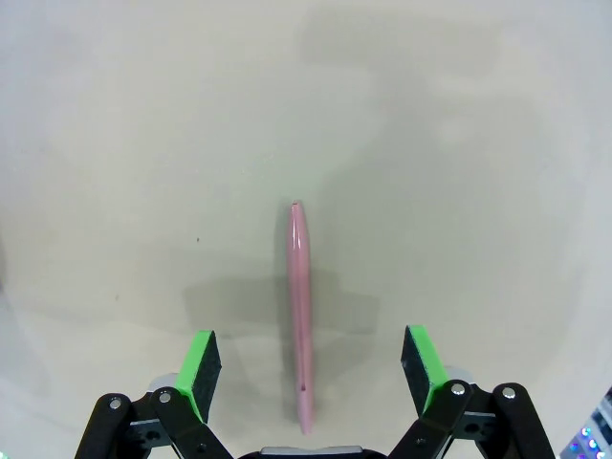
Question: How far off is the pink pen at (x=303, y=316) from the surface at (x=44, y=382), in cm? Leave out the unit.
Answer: 21.7

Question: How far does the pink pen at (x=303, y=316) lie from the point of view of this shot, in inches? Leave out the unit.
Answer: 6.2

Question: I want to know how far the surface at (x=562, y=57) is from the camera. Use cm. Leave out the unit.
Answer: 11.1

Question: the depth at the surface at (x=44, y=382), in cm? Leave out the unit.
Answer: 19.6

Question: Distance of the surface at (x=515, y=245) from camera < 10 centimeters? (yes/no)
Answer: No.

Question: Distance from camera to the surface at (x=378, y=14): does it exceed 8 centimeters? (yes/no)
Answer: Yes.

